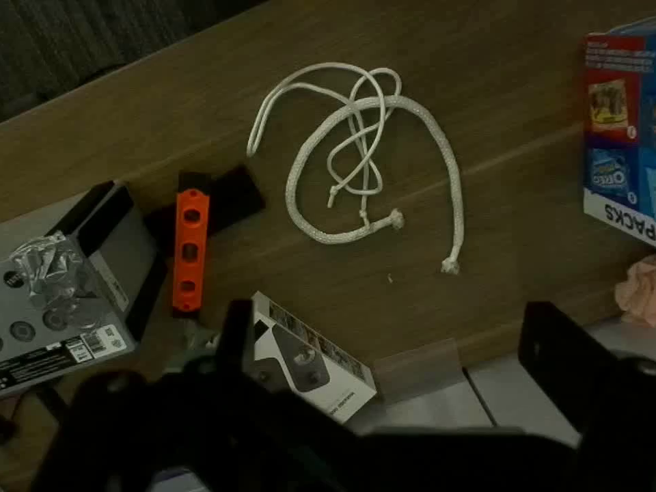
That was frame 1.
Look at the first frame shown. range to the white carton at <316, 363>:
732 millimeters
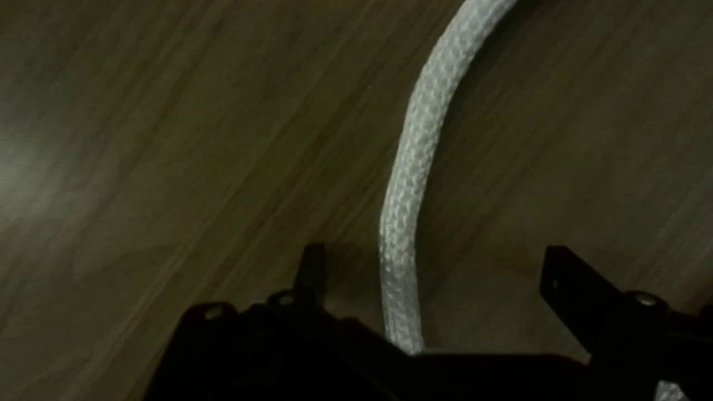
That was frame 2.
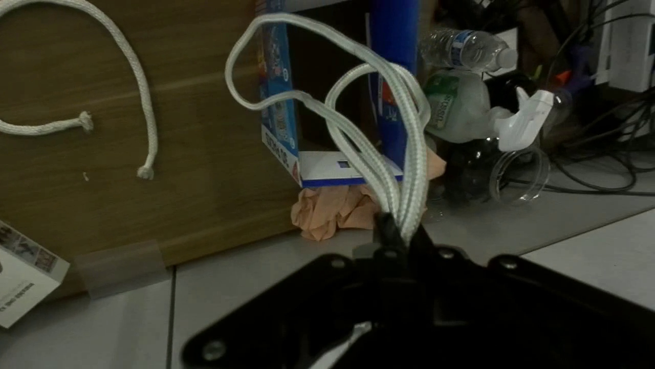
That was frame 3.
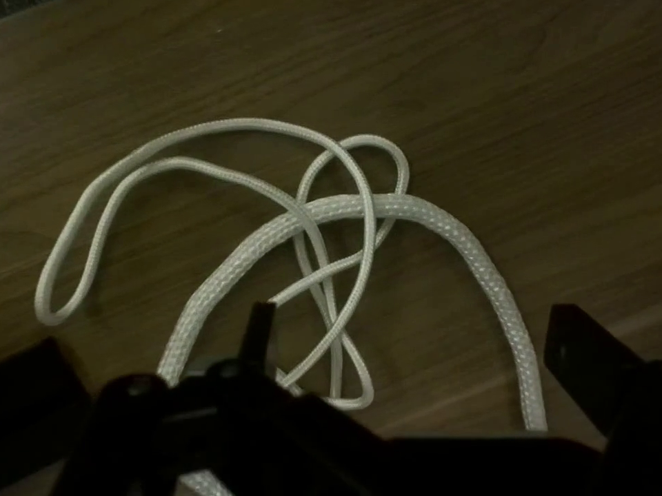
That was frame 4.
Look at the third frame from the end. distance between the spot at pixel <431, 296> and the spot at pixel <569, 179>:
74 millimeters
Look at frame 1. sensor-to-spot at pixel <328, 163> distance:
670 millimeters
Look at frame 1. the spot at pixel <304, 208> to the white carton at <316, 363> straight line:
228 millimeters
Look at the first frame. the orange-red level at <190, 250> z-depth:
680 millimeters
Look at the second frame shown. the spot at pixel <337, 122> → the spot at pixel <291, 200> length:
35 millimeters
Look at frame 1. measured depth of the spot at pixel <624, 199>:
638 millimeters
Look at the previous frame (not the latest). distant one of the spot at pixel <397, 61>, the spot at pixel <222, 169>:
the spot at pixel <222, 169>
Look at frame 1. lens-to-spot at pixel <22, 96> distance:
1240 millimeters
